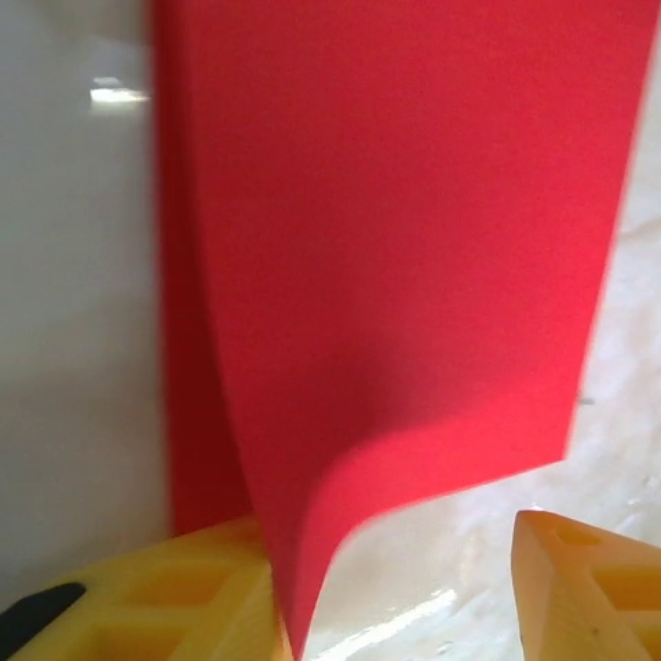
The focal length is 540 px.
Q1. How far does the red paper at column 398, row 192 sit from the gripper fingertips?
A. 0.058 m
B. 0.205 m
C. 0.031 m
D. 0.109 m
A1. A

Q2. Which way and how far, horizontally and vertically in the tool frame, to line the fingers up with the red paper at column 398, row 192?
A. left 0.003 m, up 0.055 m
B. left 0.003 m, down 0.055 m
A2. A

